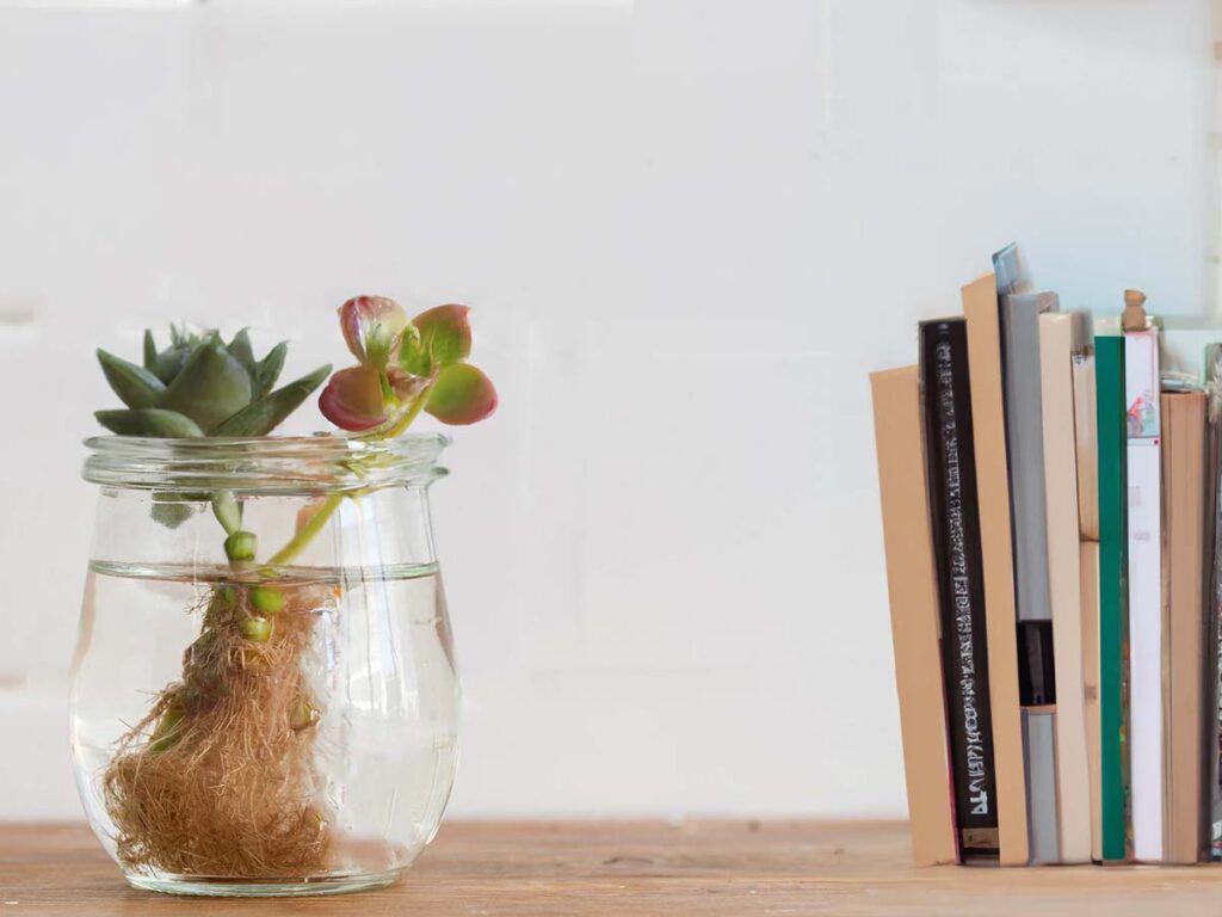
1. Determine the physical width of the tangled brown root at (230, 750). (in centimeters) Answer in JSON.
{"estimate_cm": 6}
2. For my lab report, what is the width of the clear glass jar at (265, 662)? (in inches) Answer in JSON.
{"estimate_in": 5}
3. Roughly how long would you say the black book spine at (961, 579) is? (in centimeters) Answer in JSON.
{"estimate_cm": 19}
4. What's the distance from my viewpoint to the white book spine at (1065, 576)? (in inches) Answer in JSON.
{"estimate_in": 30}
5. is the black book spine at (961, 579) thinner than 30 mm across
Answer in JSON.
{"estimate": true}
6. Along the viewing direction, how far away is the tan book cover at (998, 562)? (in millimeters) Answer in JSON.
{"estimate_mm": 753}
